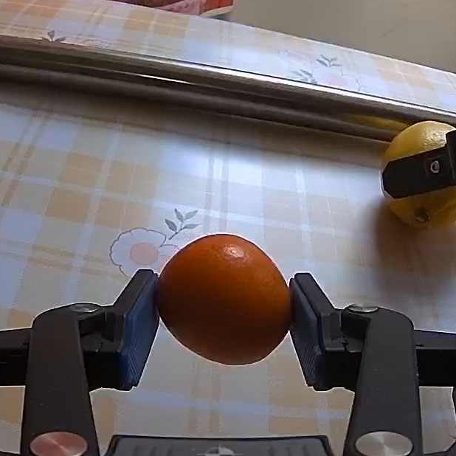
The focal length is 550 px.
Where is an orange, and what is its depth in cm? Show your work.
Position in the image: (224, 301)
Edge pixels: (182, 343), (268, 257)
Size in the image = sqrt((268 - 182)^2 + (343 - 257)^2) = 122 px
Actual size ≈ 3.1 cm
Distance from the camera = focal length * actual size / size in the image = 550 * 3.1 / 122 = 14.0 cm
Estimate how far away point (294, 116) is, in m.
0.337
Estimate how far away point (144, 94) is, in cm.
32.9
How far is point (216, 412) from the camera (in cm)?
19.0
